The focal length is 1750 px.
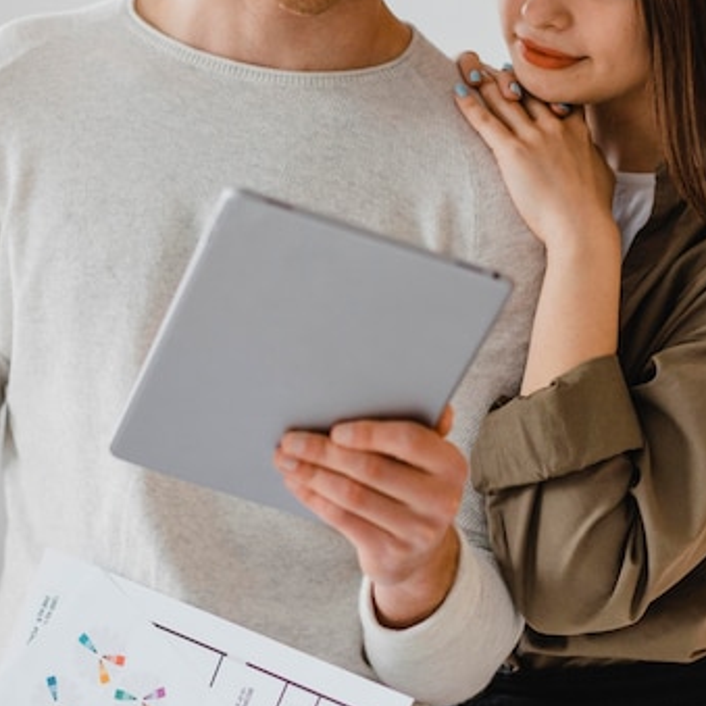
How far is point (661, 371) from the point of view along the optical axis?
1.34 m

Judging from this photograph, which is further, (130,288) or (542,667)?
(542,667)

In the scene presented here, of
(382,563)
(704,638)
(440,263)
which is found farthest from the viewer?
(704,638)

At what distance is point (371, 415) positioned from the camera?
1.05 metres

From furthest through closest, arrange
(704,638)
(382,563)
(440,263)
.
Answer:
(704,638), (382,563), (440,263)

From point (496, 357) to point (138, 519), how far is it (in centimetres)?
31

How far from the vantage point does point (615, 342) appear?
1312 mm

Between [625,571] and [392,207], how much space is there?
1.06ft

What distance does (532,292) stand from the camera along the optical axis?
52.5 inches

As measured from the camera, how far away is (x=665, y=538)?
1298 millimetres

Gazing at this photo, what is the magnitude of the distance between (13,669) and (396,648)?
26 centimetres

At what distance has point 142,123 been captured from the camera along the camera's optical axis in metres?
1.23

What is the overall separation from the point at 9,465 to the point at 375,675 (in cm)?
31

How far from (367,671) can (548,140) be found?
1.39 ft

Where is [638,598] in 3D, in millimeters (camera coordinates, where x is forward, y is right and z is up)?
(1316, 213, -183)

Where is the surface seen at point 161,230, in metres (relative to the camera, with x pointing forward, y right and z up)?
(1.21, -0.13, 0.08)

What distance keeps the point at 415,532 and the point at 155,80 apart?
1.27ft

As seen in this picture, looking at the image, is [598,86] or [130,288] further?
[598,86]

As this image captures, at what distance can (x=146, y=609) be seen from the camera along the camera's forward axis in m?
1.19

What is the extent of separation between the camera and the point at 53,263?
3.98ft

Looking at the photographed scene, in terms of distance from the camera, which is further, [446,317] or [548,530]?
[548,530]

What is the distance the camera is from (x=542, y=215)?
4.26 feet

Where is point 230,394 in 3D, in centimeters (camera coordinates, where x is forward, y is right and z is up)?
(104, -7, -2)
